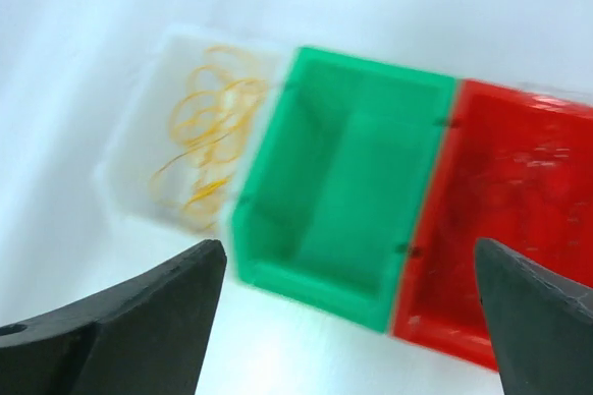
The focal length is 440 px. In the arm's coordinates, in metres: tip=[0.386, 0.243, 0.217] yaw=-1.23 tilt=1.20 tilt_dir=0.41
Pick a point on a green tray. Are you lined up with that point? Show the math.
Green tray: at (332, 192)
Going straight down, the gripper lands at: (384, 286)
Error right in the image: about -0.049 m
Error up in the image: about 0.086 m
Image right, in the arm's axes = (cos(yaw), sin(yaw)) = (cos(-1.23), sin(-1.23)) = (0.334, -0.942)
Image up, in the arm's axes = (-sin(yaw), cos(yaw)) = (0.942, 0.334)
Move = error right * image right + error up * image up = -0.049 * (0.334, -0.942) + 0.086 * (0.942, 0.334) = (0.065, 0.075) m
New position = tip + move = (0.386, 0.243) + (0.065, 0.075) = (0.451, 0.318) m
Distance to move = sqrt(0.065^2 + 0.075^2) = 0.099 m
Lined up (within 0.02 m)? 0.099 >= 0.02, so no
